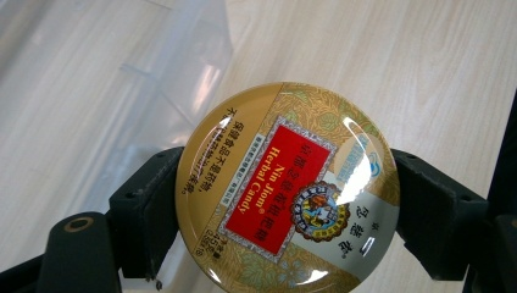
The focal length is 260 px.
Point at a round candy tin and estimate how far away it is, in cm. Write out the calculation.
Position in the image: (288, 180)
Edges: (177, 187), (398, 187)
Span in the image = 398 − 177 = 221 px
Physical span ≈ 6.6 cm
Distance from the camera = focal length × physical span ÷ span in the image = 260 × 6.6 ÷ 221 = 7.8 cm
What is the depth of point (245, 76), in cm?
22.2
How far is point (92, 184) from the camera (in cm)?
20.5
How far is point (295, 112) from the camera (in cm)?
7.9
